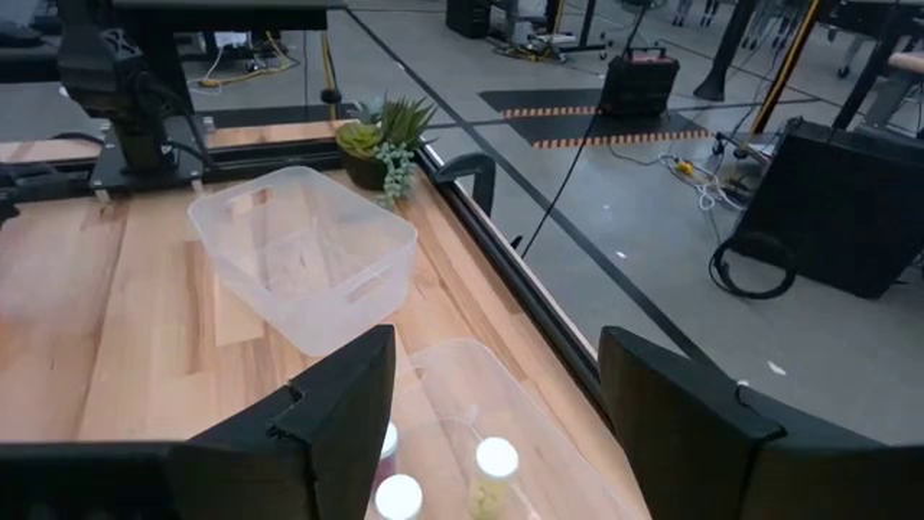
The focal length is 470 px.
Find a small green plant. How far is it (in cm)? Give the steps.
Position in the image: (357, 136)
Endpoints: (337, 140), (381, 140)
Span in pixels = 381 - 337 = 44 px
Real span: about 6.0 cm
Distance from the camera = focal length * real span / span in pixels = 470 * 6.0 / 44 = 64.1 cm
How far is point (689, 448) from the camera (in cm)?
7.3
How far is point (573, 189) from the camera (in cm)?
248.2
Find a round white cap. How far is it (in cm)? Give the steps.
Position in the image: (495, 454)
Endpoints: (477, 458), (517, 458)
Span in pixels = 517 - 477 = 40 px
Real span: about 2.5 cm
Distance from the camera = focal length * real span / span in pixels = 470 * 2.5 / 40 = 29.4 cm
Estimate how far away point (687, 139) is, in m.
3.167
